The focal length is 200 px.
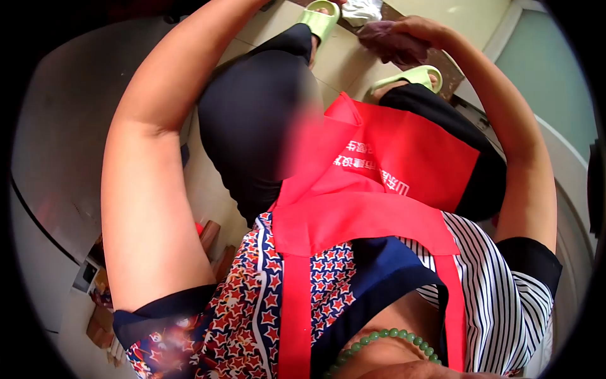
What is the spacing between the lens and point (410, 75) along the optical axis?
444 millimetres

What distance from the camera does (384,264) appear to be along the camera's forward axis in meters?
0.13

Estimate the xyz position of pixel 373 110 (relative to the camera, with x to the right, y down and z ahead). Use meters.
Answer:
(0.141, -0.168, 0.379)

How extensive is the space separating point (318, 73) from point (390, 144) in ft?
1.24

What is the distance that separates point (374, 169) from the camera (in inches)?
15.00

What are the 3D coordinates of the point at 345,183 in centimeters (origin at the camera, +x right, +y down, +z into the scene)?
(6.3, -0.8, 31.9)

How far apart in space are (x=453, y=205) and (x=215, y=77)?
1.257 ft

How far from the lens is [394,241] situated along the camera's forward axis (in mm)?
141

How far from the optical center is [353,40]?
44.7 cm

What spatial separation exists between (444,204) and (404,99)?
0.28 metres

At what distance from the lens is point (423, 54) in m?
0.24

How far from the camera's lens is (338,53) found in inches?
19.06

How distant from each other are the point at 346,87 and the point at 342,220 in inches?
20.42

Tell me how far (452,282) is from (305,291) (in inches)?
5.27

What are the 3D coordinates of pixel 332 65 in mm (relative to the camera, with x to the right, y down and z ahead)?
(75, -386, 515)

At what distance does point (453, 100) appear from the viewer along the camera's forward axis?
0.50m

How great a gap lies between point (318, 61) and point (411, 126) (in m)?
0.38

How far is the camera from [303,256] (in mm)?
165
